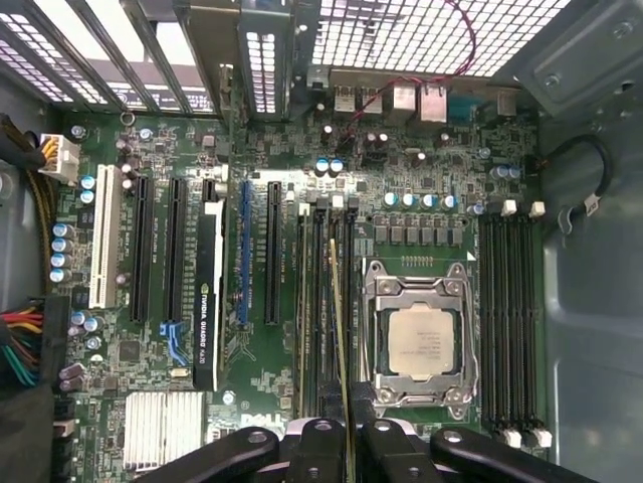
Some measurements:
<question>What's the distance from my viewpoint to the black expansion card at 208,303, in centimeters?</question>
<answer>Approximately 18.3 centimeters</answer>
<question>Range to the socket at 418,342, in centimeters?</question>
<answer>Approximately 25.4 centimeters</answer>
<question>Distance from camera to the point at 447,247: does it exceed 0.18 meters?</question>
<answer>Yes</answer>
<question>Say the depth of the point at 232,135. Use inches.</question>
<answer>Approximately 7.4 inches</answer>
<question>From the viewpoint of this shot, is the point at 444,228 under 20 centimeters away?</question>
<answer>No</answer>
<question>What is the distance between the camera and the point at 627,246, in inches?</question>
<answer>Approximately 8.5 inches</answer>
